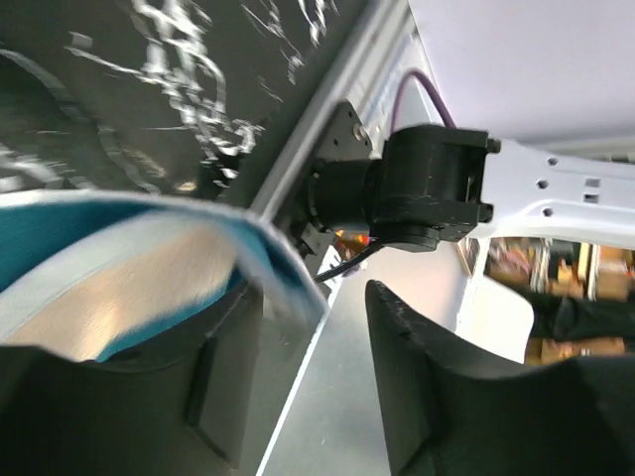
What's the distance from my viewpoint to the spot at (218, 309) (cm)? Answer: 10.8 cm.
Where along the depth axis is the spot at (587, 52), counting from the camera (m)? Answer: That's 0.463 m.
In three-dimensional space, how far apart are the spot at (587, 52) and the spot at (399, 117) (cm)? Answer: Just about 23.6 cm.
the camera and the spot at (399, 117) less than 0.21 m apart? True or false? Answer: False.
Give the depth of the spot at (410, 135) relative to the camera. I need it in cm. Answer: Roughly 27.1 cm from the viewpoint.
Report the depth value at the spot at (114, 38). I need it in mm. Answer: Roughly 217 mm.
